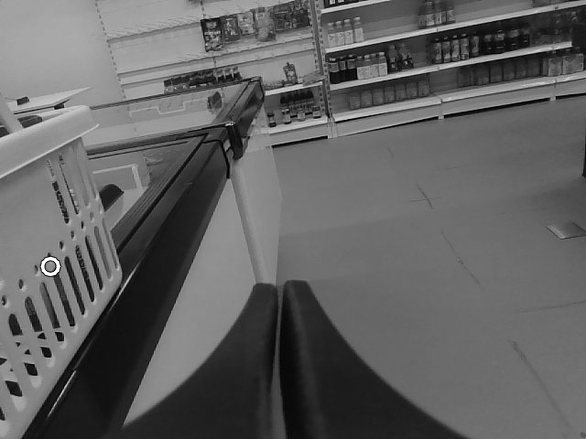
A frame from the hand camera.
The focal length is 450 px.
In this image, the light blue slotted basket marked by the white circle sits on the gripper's left.
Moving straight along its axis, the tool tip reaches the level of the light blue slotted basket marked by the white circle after 14.4 cm.
